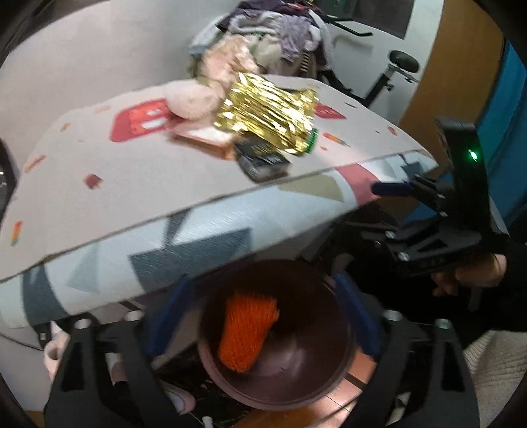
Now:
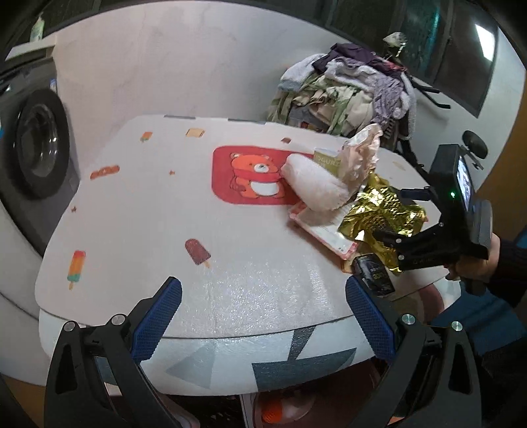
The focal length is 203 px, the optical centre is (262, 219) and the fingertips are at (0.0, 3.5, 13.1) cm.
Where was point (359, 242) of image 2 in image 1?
[241, 132]
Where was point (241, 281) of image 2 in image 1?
[124, 191]
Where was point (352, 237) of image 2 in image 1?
[230, 129]
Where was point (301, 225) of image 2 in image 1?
[179, 134]
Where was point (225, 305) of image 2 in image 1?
[109, 212]
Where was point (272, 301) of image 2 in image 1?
[150, 197]
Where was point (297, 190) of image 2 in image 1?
[172, 110]
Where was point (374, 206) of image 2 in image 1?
[245, 97]
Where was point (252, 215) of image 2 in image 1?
[139, 143]
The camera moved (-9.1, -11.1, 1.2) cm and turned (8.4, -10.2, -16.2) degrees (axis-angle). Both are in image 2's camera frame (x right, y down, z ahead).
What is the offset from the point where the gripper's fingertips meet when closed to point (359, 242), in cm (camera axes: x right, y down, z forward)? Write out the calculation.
Match in image 1: (241, 132)
Lens distortion: too large to triangulate
Estimated depth ≈ 27.3 cm
Right of the camera ≈ 14.3 cm
Down from the camera ≈ 3.4 cm
Offset = (right, down, depth) − fingertips = (14.3, 3.4, 27.3) − (0.0, 3.5, 13.1) = (14.3, -0.1, 14.2) cm
Between the fingers? no
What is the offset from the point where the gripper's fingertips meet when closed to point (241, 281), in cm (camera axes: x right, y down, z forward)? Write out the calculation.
Match in image 1: (124, 191)
Lens distortion: too large to triangulate
Estimated depth ≈ 21.2 cm
Right of the camera ≈ -2.3 cm
Down from the camera ≈ 6.8 cm
Offset = (right, down, depth) − fingertips = (-2.3, 6.8, 21.2) − (0.0, 3.5, 13.1) = (-2.3, 3.3, 8.1) cm
Between the fingers? no
